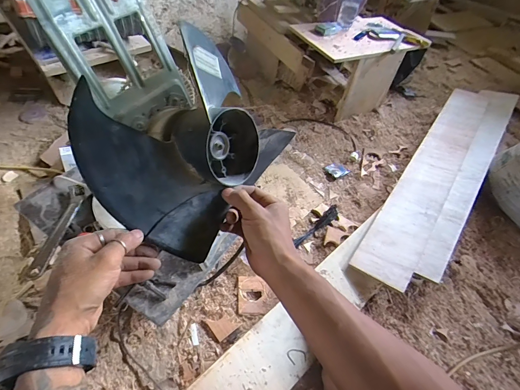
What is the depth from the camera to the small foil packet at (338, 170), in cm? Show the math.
Edges: (324, 171), (350, 171)
True size across the view ≈ 10.2 cm
Size in the image = 350 - 324 = 26 px
Focal length ≈ 300 px
Depth = focal length × true size / size in the image = 300 × 10.2 / 26 = 117.7 cm
